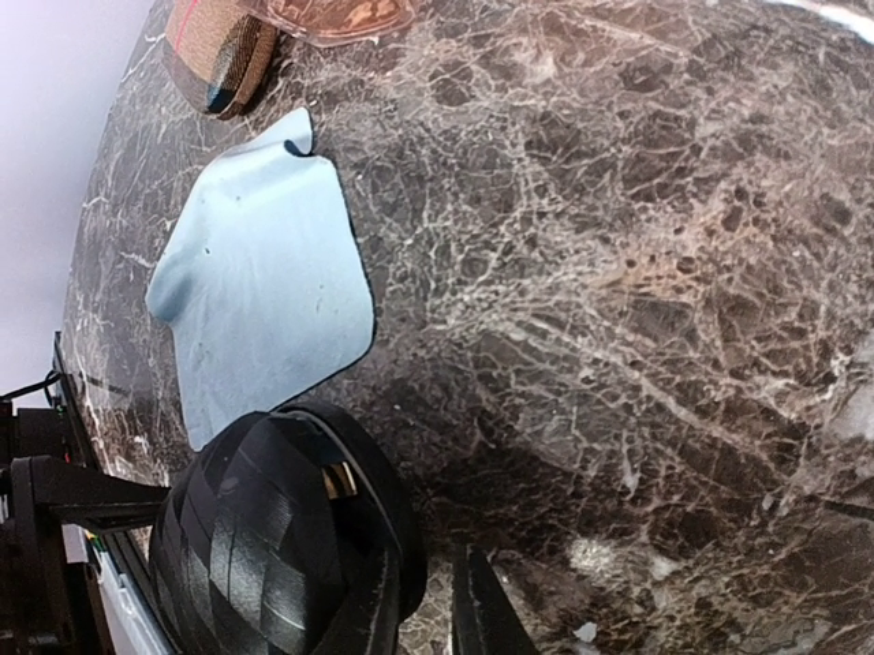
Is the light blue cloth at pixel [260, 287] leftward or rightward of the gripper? Left
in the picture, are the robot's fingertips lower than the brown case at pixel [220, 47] Yes
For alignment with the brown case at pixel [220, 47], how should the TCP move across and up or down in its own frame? 8.8 cm left; 12.6 cm up
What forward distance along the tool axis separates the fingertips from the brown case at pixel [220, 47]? ~13.6 cm
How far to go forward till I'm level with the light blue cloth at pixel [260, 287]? ~10.1 cm
